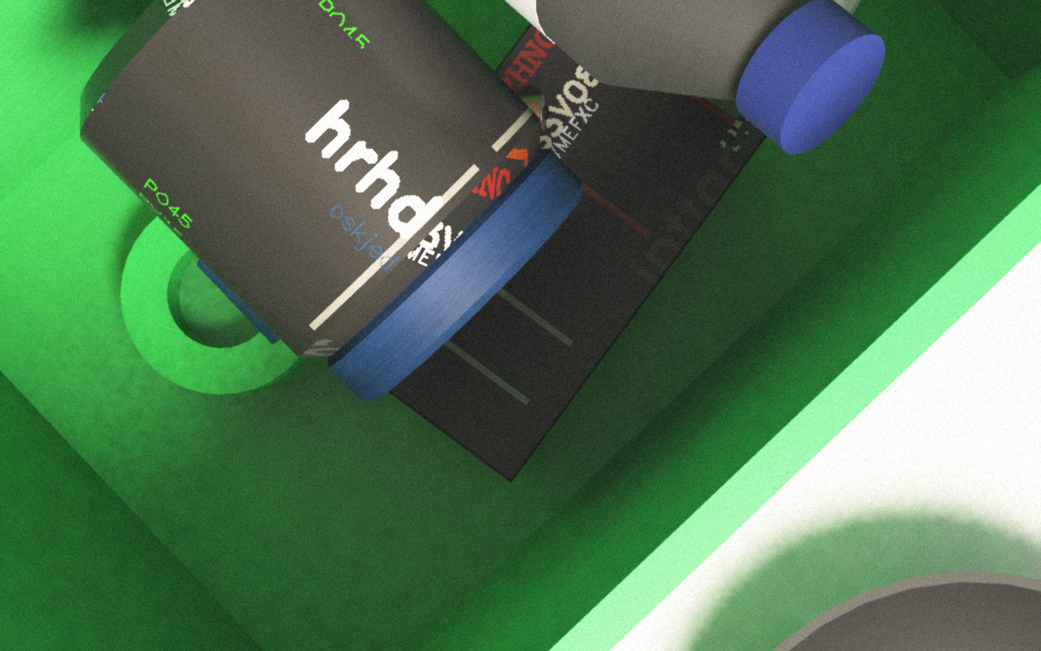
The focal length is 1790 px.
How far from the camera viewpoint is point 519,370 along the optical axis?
47.1 centimetres

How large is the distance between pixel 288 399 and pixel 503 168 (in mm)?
169

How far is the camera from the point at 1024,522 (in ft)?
1.795

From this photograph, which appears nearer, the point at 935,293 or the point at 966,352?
the point at 935,293

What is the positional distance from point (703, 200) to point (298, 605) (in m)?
0.180

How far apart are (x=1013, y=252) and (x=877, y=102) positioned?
225 millimetres

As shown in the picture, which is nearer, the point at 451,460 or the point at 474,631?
the point at 474,631

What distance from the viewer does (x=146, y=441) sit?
544mm

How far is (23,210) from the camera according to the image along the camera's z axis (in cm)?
54.5

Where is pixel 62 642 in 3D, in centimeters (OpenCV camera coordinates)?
(-10.3, 7.1, 40.0)

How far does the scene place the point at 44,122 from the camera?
0.513 meters

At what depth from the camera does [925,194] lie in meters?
0.468

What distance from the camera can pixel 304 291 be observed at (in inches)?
15.71

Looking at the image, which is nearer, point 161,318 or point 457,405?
point 457,405

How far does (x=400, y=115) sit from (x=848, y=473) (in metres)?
0.221

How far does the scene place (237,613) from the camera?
21.40 inches

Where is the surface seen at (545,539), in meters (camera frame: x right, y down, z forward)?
(0.007, 0.060, 0.498)
